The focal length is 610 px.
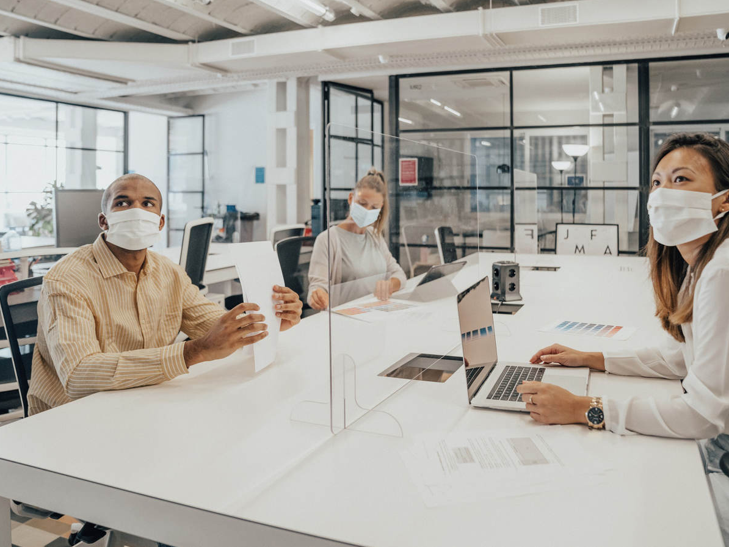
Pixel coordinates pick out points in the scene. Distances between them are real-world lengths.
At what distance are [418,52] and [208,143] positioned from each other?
5.00m

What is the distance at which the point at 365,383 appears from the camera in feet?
4.28

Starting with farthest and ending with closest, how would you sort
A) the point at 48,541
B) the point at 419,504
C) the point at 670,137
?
the point at 48,541, the point at 670,137, the point at 419,504

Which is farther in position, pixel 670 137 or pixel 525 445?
pixel 670 137

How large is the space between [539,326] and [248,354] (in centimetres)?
108

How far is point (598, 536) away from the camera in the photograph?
32.3 inches

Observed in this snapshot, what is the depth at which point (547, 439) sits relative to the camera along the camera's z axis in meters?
1.16

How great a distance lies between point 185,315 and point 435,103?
18.9 ft

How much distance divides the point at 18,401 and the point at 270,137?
6102 millimetres

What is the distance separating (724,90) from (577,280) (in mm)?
3888

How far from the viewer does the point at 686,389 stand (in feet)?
3.97

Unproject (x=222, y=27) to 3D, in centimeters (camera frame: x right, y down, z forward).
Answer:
(-153, -266, 662)

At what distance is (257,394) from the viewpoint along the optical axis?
1422 mm

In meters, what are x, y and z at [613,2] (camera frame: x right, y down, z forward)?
(2.00, -2.18, 4.92)

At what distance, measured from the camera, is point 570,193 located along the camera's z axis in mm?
6553

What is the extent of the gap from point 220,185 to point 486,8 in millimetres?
5678

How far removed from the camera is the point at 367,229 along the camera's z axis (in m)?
1.34

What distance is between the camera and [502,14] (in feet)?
17.1

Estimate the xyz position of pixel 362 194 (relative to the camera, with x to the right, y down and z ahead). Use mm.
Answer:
(-5, -169, 1306)

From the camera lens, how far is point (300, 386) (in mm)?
1480

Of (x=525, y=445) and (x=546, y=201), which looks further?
(x=546, y=201)

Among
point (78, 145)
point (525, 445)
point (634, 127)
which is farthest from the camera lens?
point (78, 145)

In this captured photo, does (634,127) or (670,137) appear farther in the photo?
(634,127)
